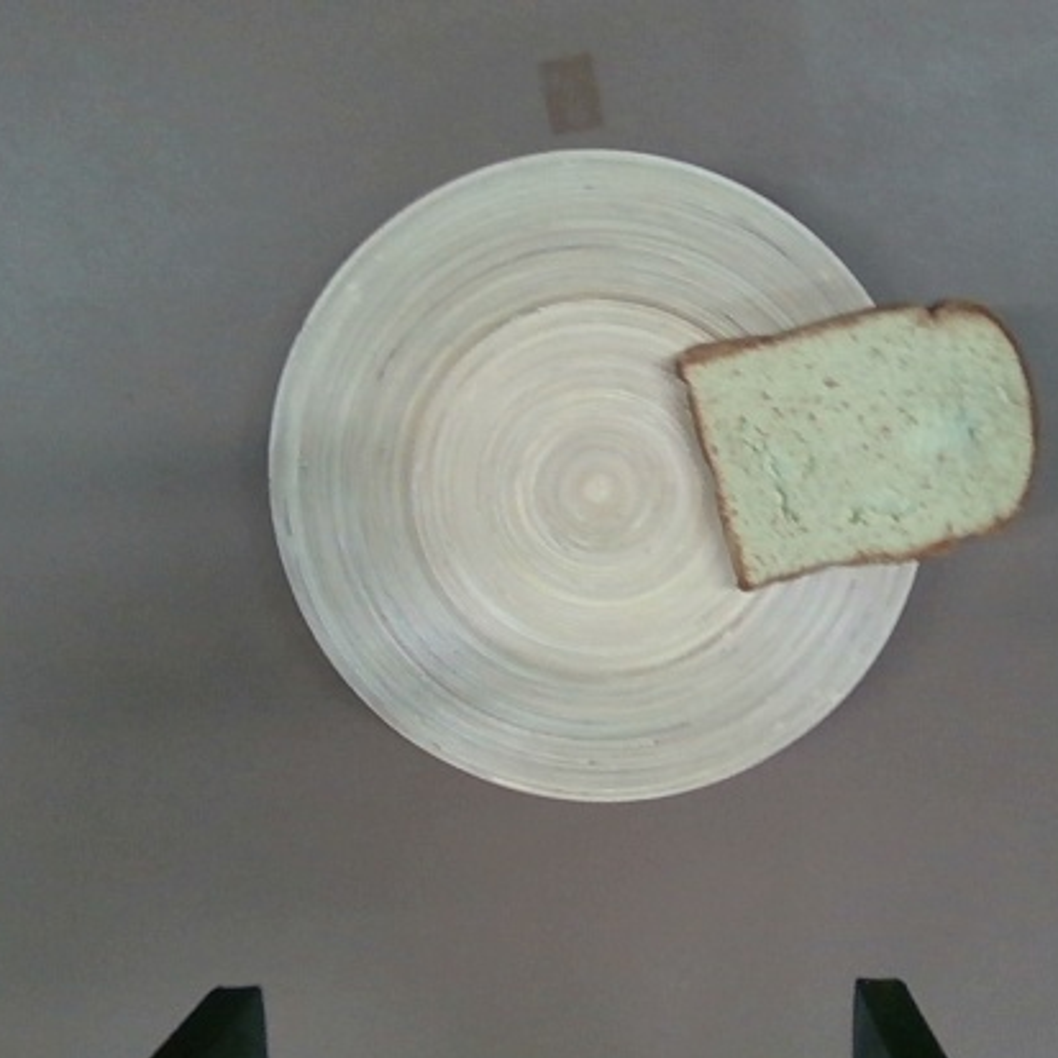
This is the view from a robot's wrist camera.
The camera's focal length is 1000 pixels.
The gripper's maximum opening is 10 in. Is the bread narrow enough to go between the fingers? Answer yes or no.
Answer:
Yes.
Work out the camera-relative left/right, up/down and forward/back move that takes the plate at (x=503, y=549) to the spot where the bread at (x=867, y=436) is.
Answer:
Right 6.5 in, up 1.7 in and back 2.5 in.
